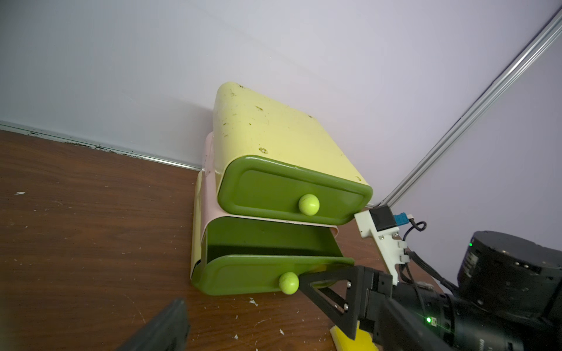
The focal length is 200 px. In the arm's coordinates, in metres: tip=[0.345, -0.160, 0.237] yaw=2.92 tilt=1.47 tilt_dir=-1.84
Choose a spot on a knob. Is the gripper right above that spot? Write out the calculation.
Knob: at (288, 282)
Going straight down, the gripper lands: below the picture
Gap right in the picture: about 0.065 m
Gap up in the picture: about 0.089 m
Picture right, in the arm's axes = (cos(yaw), sin(yaw)) = (cos(2.92), sin(2.92)) = (-0.976, 0.220)
Picture up, in the arm's axes = (-sin(yaw), cos(yaw)) = (-0.220, -0.976)
Move = gap right * picture right + gap up * picture up = 0.065 * (-0.976, 0.220) + 0.089 * (-0.220, -0.976) = (-0.083, -0.073) m
Target = tip + move = (0.345, -0.160) + (-0.083, -0.073) = (0.262, -0.233) m
Length of the move = sqrt((-0.083)^2 + (-0.073)^2) = 0.111 m
Lined up (within 0.02 m)? 0.111 >= 0.02, so no
